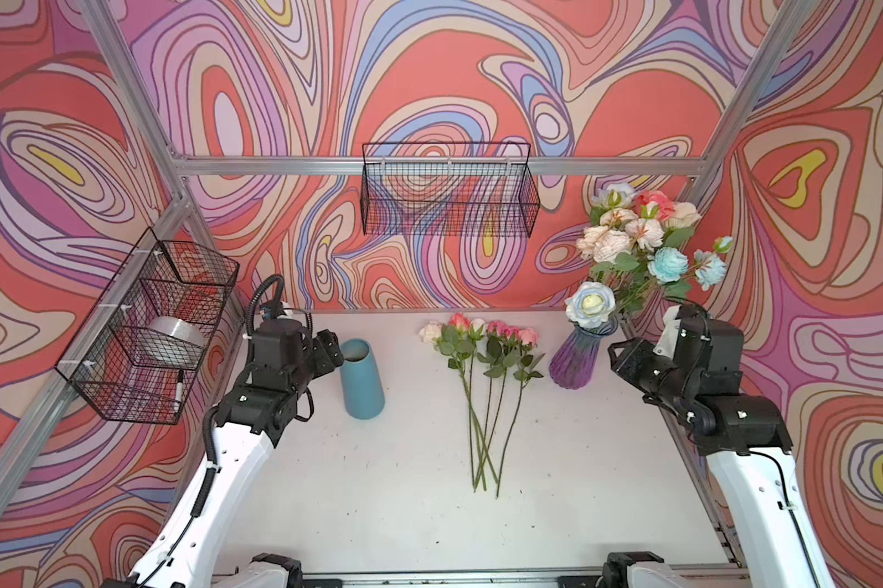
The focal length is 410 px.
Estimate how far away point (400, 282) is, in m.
1.203
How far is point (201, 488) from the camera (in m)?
0.434
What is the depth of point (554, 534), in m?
0.828
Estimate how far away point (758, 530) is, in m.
0.410
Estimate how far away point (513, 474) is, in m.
0.912
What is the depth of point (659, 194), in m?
0.818
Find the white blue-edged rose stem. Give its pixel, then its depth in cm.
(592, 303), 72.2 cm
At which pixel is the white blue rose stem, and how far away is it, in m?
(618, 196), 0.825 m
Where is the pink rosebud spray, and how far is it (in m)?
(654, 203), 0.773 m
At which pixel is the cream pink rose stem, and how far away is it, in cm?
(685, 214), 82.7 cm
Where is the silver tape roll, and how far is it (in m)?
(171, 338), 0.704 m
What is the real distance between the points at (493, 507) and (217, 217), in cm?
96.1
